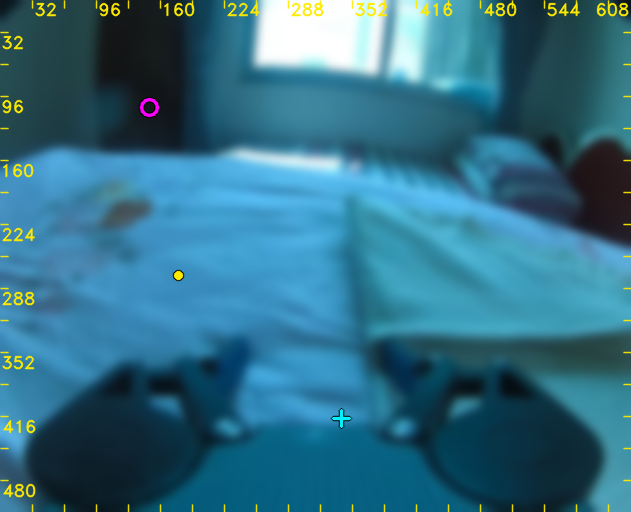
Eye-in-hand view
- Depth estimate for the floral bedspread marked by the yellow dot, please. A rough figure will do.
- 7 in
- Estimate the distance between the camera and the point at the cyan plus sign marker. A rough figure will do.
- 5 in
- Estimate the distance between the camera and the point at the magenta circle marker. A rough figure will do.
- 60 in
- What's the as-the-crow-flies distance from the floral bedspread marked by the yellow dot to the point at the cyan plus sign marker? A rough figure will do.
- 5 in
